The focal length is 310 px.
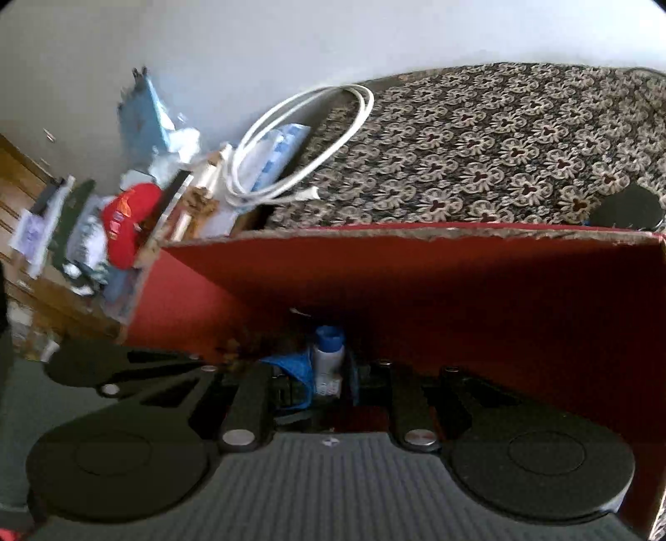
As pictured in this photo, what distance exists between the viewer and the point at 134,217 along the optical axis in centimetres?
55.3

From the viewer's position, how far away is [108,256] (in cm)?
53.3

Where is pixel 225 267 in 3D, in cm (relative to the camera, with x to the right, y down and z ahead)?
(-7.4, -0.3, 20.8)

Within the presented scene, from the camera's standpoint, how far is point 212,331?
0.839 ft

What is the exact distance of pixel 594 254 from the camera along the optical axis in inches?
3.19

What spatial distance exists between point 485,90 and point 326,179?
0.786 feet

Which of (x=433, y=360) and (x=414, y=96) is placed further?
(x=414, y=96)

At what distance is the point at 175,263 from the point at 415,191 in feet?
0.74

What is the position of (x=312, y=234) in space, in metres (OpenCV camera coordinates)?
(-0.009, -0.016, 0.136)

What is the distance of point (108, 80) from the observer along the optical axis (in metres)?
0.55

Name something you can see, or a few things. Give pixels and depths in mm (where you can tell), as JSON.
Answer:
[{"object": "wooden shelf", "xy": [26, 174]}, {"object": "red cap", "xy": [124, 221], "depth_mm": 536}, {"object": "blue cap", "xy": [330, 339]}, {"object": "blue-and-white packet", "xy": [282, 140], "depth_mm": 486}]

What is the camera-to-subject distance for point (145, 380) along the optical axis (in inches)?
4.67

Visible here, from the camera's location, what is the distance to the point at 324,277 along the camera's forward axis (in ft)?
0.57

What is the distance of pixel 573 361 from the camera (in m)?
0.15

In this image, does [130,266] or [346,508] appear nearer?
[346,508]

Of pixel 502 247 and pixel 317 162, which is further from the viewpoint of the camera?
pixel 317 162

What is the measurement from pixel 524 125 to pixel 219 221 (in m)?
0.43

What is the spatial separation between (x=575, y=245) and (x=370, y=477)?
3.78 inches
